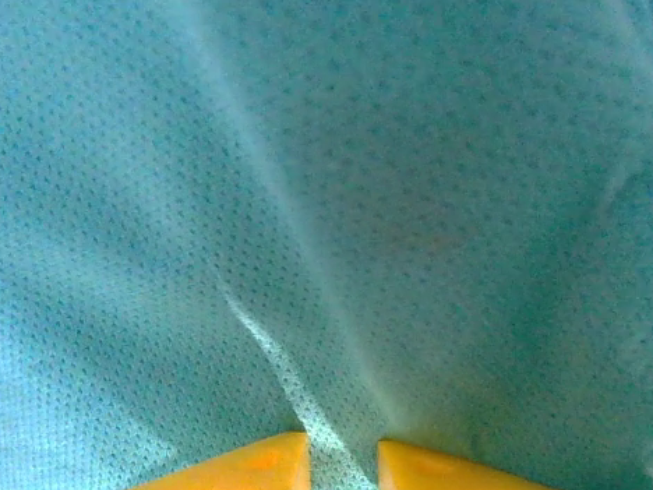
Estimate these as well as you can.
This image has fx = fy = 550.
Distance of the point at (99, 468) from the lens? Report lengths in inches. That's 4.1 in.
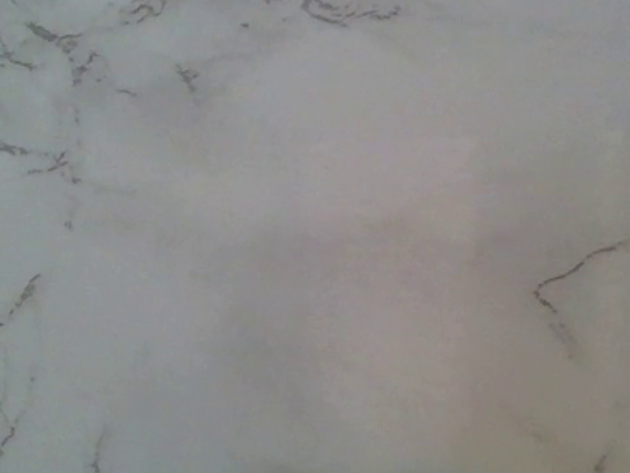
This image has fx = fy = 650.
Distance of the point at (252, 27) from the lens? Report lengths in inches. That's 4.9 in.
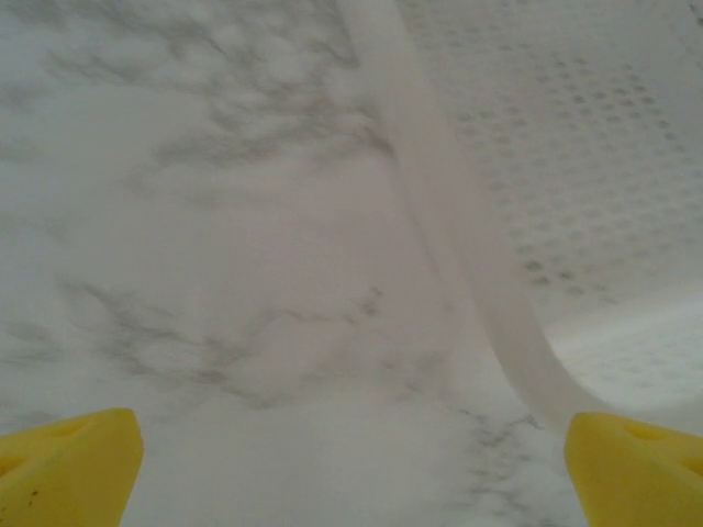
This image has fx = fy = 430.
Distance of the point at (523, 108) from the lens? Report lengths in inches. That's 10.3 in.
